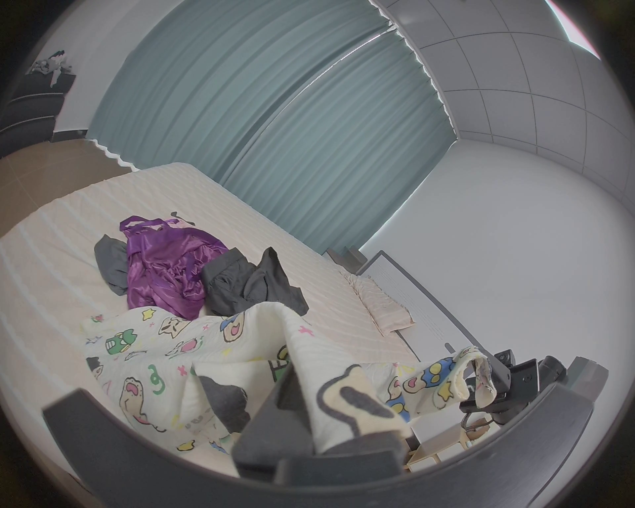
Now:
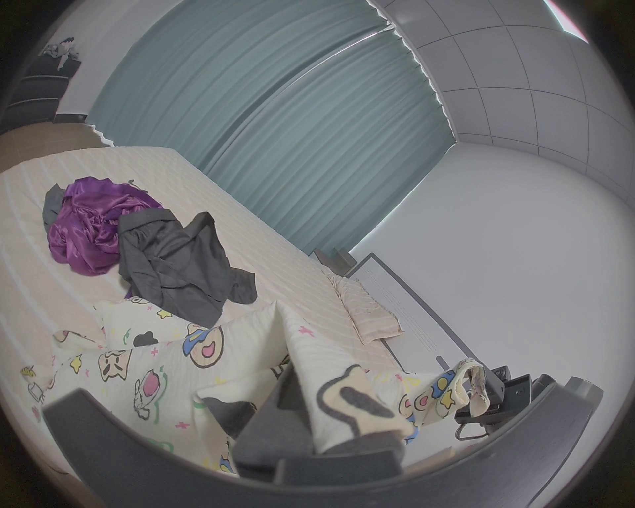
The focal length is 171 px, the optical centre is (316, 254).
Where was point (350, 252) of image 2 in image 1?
[360, 249]
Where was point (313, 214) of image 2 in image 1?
[325, 217]
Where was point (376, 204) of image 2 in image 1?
[383, 204]
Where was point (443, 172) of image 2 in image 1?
[445, 170]
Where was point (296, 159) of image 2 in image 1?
[308, 166]
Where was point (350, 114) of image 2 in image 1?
[358, 119]
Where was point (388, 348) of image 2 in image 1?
[402, 338]
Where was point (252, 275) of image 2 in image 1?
[299, 289]
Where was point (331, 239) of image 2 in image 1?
[343, 239]
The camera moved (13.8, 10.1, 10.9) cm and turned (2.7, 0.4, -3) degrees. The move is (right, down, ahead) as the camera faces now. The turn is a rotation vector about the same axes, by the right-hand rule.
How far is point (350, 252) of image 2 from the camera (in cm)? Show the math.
In image 1: (360, 249)
Lens distortion: small
Corrected for the turn = (360, 249) rotated by (-2.7, -0.4, 3) degrees = (359, 259)
Shift in x = 359 - 350 = 9 px, too small to triangulate
Depth by eye ≈ 203.8 cm
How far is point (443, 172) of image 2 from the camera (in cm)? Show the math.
In image 1: (445, 170)
Lens distortion: too large to triangulate
Depth by eye ≈ 165.4 cm
